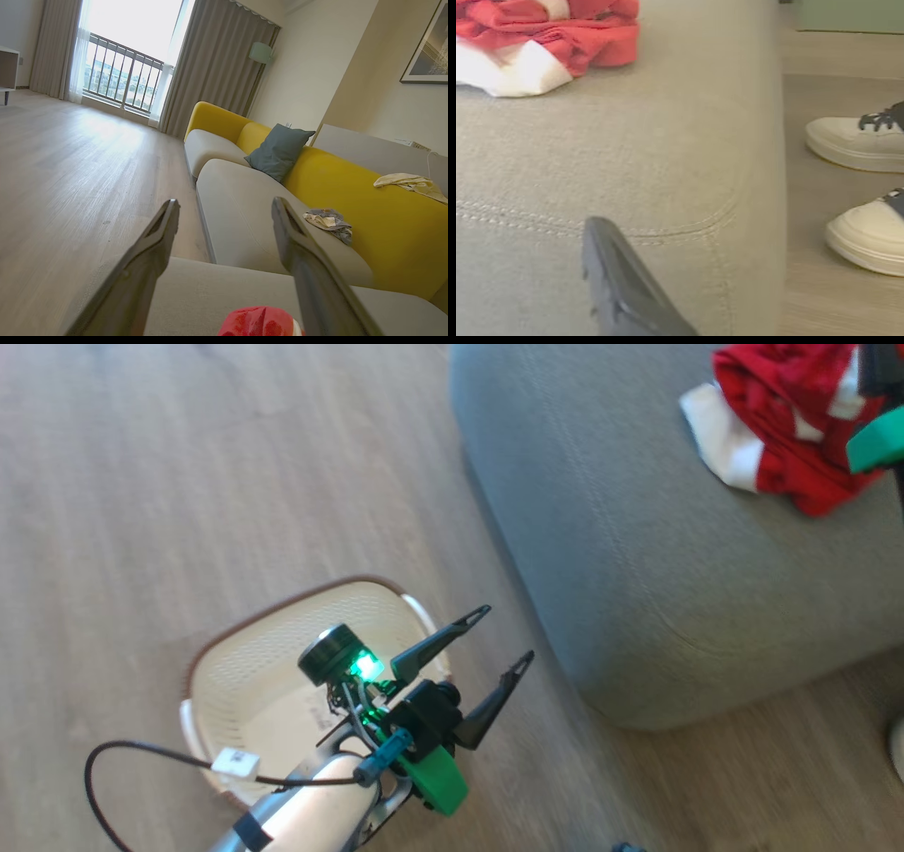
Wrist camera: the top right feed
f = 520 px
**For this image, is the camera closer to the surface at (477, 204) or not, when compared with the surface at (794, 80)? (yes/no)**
yes

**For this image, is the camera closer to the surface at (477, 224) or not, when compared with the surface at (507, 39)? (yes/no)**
yes

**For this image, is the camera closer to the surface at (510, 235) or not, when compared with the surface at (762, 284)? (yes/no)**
yes

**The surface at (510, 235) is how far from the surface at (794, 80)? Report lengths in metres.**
1.115

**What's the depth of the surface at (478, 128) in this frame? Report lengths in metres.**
0.368

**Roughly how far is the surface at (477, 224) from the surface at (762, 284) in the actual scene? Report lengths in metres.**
0.194

